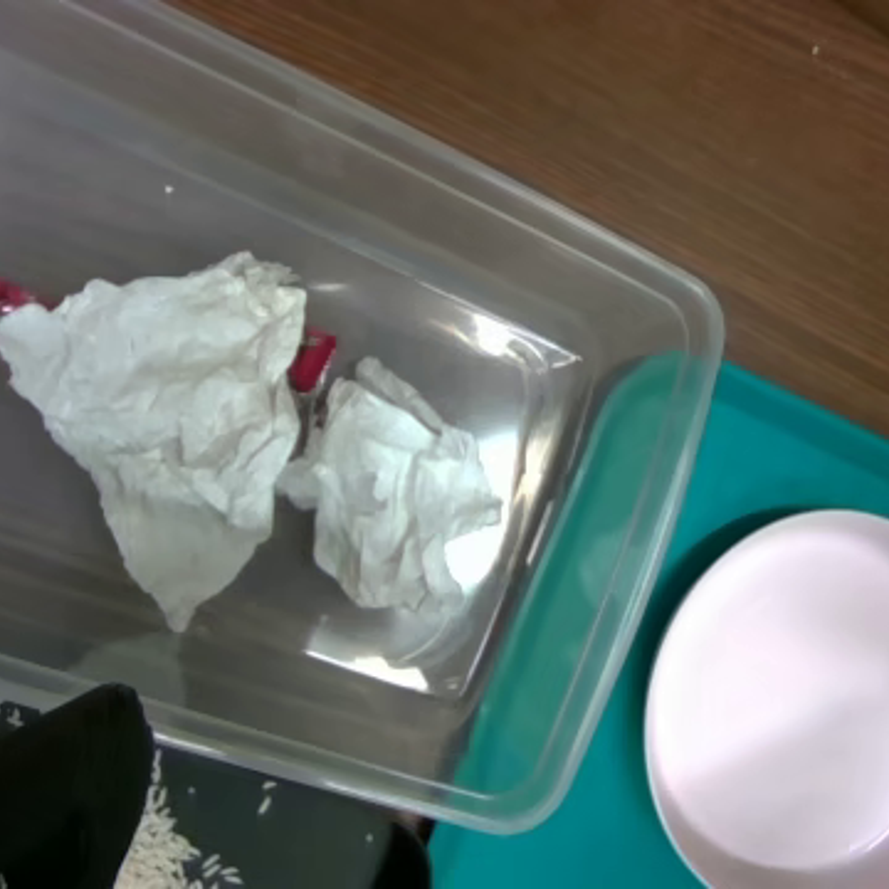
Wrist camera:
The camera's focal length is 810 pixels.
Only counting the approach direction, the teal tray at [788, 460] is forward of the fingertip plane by 27.6 cm.
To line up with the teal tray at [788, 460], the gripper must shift right.
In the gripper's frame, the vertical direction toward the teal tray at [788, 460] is down.
